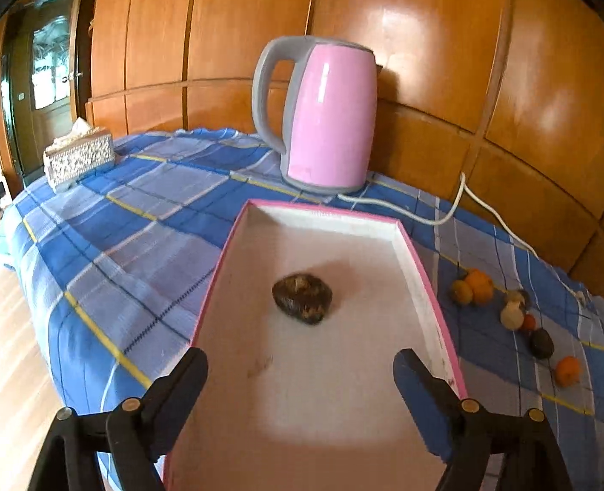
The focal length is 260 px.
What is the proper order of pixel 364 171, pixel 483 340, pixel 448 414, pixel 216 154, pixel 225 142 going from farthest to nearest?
pixel 225 142 → pixel 216 154 → pixel 364 171 → pixel 483 340 → pixel 448 414

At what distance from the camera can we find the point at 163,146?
1.868 ft

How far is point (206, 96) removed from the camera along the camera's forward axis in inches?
24.44

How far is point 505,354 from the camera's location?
0.205 meters

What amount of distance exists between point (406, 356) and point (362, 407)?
0.086m

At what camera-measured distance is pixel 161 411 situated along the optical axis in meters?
0.061

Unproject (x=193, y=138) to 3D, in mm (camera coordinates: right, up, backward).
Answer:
(-291, 299, -626)

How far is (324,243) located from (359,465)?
0.226m

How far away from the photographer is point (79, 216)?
0.306 meters

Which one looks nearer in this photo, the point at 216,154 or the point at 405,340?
the point at 405,340

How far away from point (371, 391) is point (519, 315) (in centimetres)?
21.8

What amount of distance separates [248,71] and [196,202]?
41.9 centimetres

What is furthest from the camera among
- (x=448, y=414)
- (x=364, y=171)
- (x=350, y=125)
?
(x=364, y=171)

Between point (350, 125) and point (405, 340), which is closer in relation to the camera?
point (405, 340)

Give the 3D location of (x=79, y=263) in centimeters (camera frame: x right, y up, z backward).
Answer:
(-26.2, -1.2, -22.5)

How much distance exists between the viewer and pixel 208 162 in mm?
474

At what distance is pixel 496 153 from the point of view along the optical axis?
1.299 feet

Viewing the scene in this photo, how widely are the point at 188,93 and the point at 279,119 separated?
33.1 cm

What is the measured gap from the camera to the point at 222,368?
164mm

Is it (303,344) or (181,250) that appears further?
(181,250)

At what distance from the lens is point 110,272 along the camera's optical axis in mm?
223

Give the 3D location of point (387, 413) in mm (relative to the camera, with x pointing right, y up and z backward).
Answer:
(61, -116, -149)

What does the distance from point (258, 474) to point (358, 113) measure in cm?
41.2
